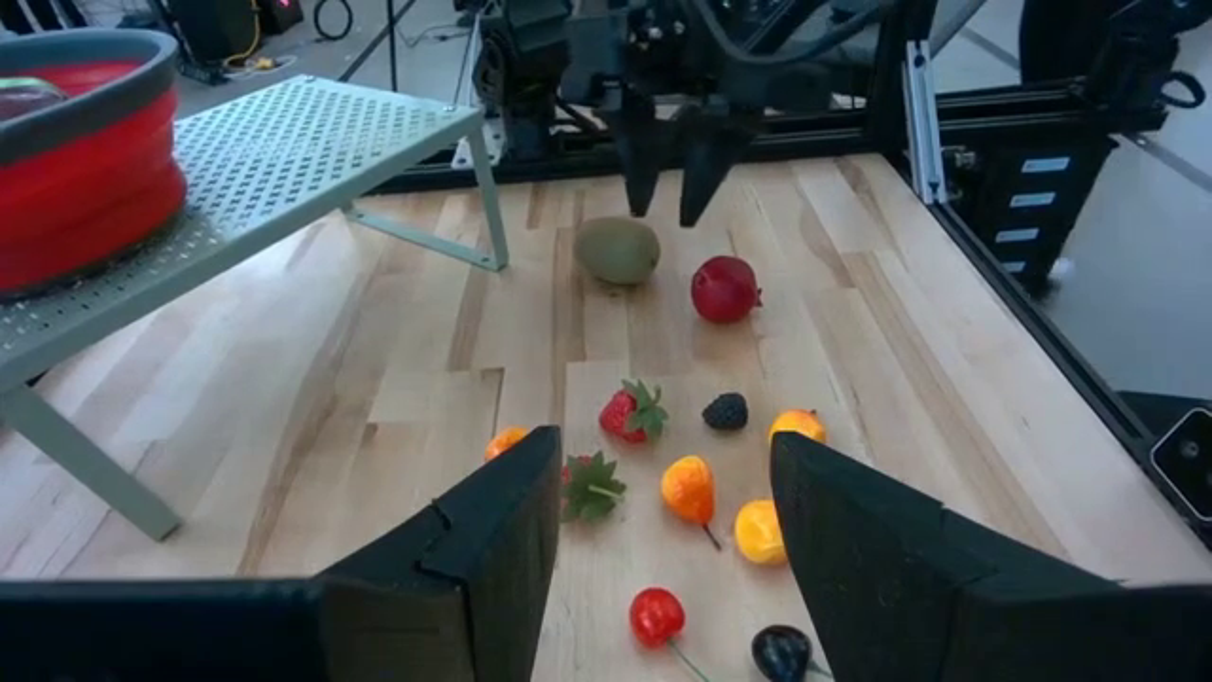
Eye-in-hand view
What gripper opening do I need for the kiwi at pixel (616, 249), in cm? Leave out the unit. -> 6.7
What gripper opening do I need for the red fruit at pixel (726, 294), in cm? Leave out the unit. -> 4.3
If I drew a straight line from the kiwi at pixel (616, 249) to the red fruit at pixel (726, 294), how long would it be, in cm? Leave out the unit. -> 9.5
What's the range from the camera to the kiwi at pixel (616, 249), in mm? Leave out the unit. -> 466
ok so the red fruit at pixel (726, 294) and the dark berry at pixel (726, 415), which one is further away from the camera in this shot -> red fruit
